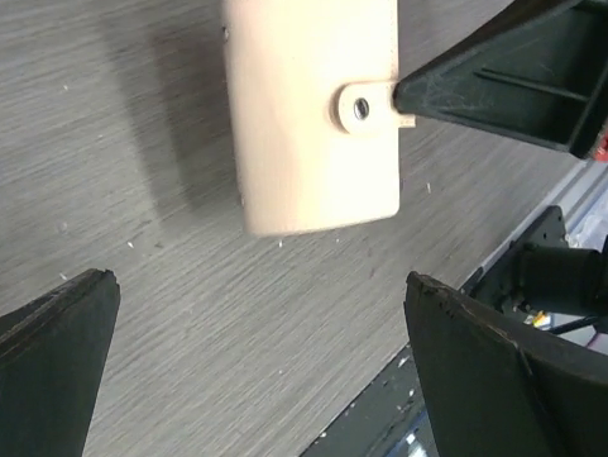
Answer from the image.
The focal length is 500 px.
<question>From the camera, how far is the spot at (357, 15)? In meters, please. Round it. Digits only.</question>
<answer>0.21</answer>
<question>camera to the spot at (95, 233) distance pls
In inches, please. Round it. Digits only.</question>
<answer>9</answer>
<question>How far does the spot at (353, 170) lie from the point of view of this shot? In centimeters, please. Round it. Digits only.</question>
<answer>23</answer>
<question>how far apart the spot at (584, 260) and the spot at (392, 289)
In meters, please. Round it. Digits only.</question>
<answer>0.19</answer>
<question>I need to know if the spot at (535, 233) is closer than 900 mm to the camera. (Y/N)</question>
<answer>Y</answer>
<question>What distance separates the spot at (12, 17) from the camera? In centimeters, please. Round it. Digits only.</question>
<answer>20</answer>
